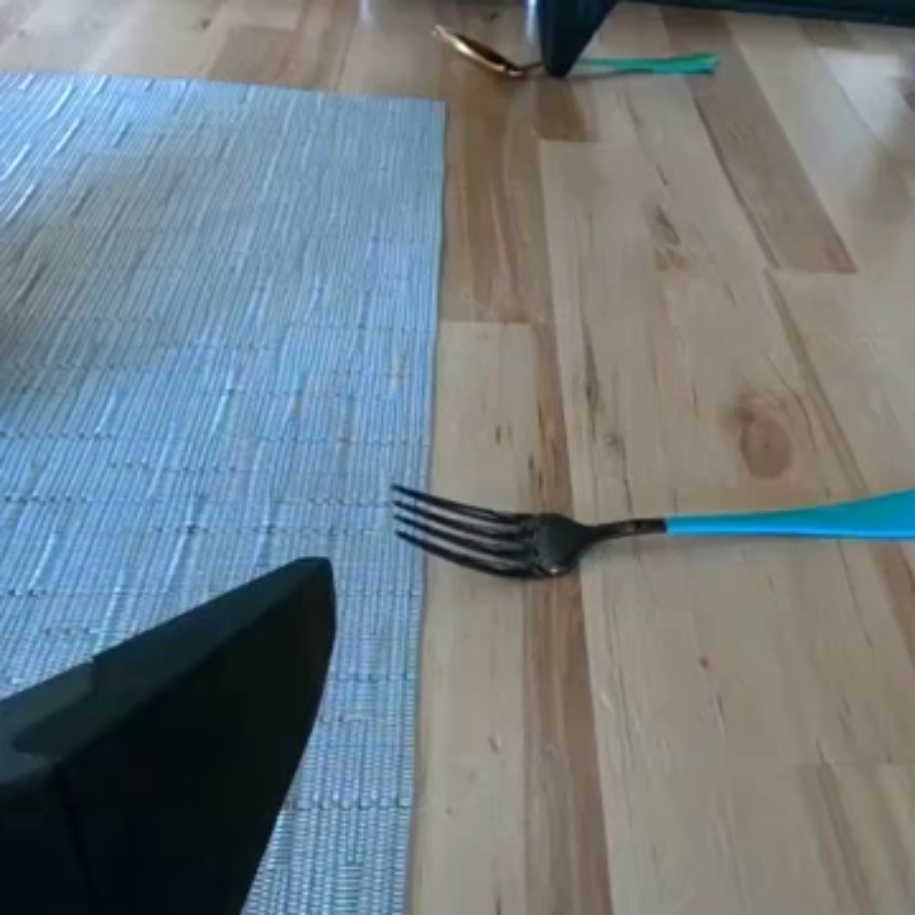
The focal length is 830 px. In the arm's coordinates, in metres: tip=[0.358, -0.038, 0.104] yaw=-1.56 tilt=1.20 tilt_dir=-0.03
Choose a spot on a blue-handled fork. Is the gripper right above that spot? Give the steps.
Blue-handled fork: pixel (669, 529)
Where the gripper would land: (581, 900)
Gap right in the picture ≈ 0.025 m
Gap up in the picture ≈ 0.099 m
Picture right, in the arm's axes = (cos(yaw), sin(yaw)) = (cos(-1.56), sin(-1.56)) = (0.011, -1.000)
Picture up, in the arm's axes = (-sin(yaw), cos(yaw)) = (1.000, 0.011)
Move = gap right × picture right + gap up × picture up = 0.025 × (0.011, -1.000) + 0.099 × (1.000, 0.011) = (0.099, -0.024) m
Goal = tip + move = (0.358, -0.038) + (0.099, -0.024) = (0.457, -0.062) m
Distance to move = √(0.099² + (-0.024)²) = 0.102 m
Lined up (within 0.02 m)? 0.102 ≥ 0.02, so no
